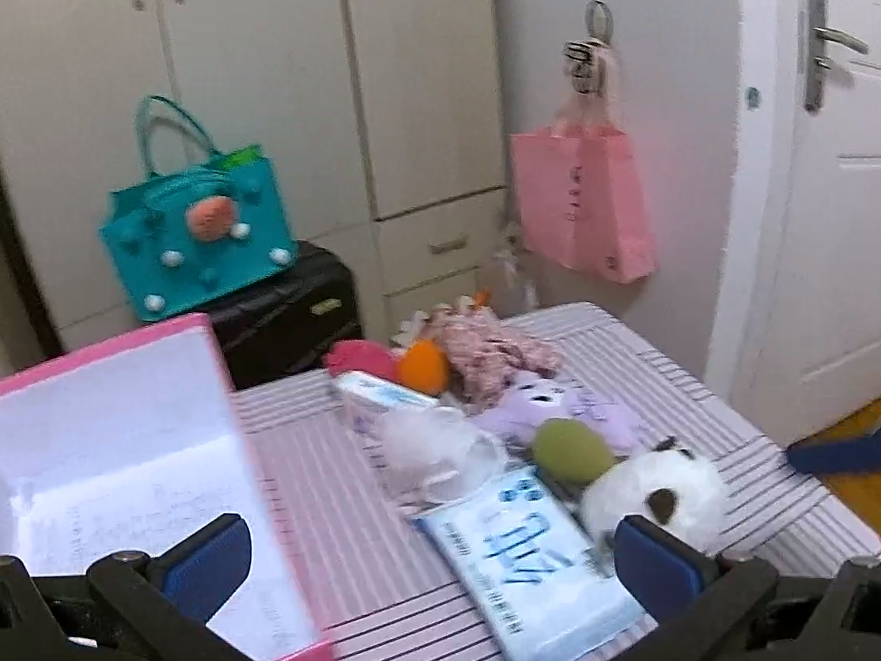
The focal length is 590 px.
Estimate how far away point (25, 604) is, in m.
0.068
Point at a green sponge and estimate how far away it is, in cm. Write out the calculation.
Position in the image: (571, 449)
Endpoints: (554, 477), (589, 428)
Span in the image = sqrt((589 - 554)^2 + (477 - 428)^2) = 60 px
True span: about 3.7 cm
Depth = focal length * true span / span in the image = 590 * 3.7 / 60 = 36.4 cm
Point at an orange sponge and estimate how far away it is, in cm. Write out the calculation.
Position in the image: (421, 368)
Endpoints: (405, 351), (444, 390)
Span in the image = sqrt((444 - 405)^2 + (390 - 351)^2) = 55 px
True span: about 4.2 cm
Depth = focal length * true span / span in the image = 590 * 4.2 / 55 = 45.1 cm
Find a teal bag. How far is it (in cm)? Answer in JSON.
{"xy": [167, 271], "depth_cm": 85.1}
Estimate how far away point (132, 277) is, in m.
0.825
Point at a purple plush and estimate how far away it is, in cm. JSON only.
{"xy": [536, 399], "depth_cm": 38.8}
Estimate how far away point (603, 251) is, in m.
0.970
